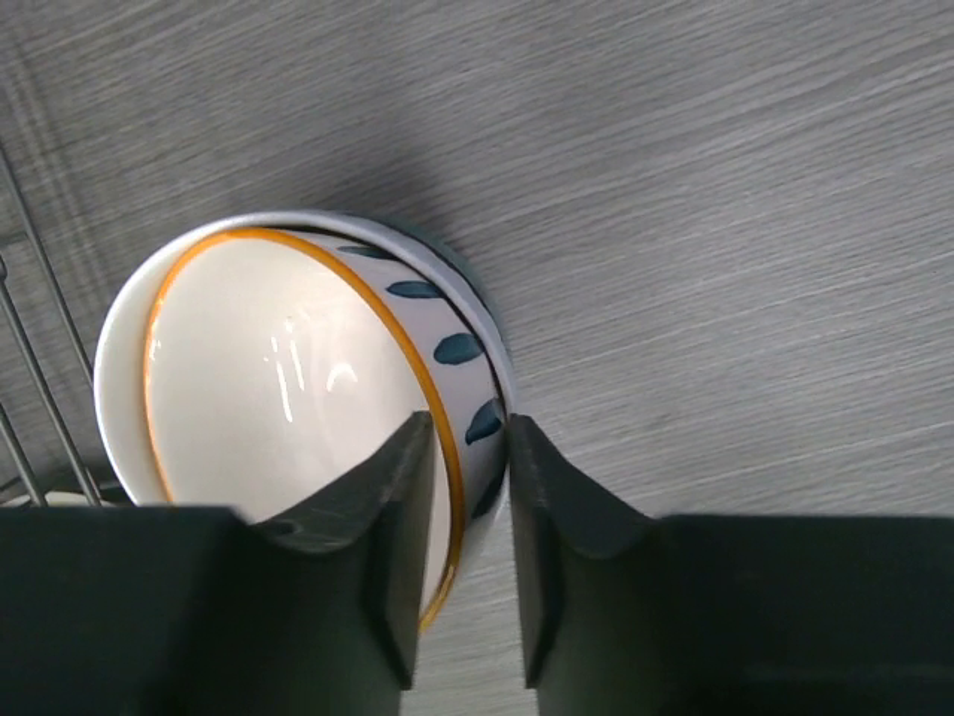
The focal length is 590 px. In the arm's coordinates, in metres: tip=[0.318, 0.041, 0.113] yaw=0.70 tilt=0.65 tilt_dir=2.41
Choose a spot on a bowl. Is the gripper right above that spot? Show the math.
Bowl: pixel (452, 381)
Going straight down, the gripper lands at: (468, 427)
Gap right in the image ~ -0.002 m
Gap up in the image ~ 0.016 m
Image right, in the arm's axes = (cos(yaw), sin(yaw)) = (cos(0.70), sin(0.70)) = (0.765, 0.644)
Image up, in the arm's axes = (-sin(yaw), cos(yaw)) = (-0.644, 0.765)
Move = gap right * image right + gap up * image up = -0.002 * (0.765, 0.644) + 0.016 * (-0.644, 0.765) = (-0.012, 0.011) m
Goal = tip + move = (0.318, 0.041) + (-0.012, 0.011) = (0.306, 0.052) m
Distance to move = sqrt((-0.012)**2 + 0.011**2) = 0.016 m
Lined up (within 0.02 m)? 0.016 < 0.02, so yes
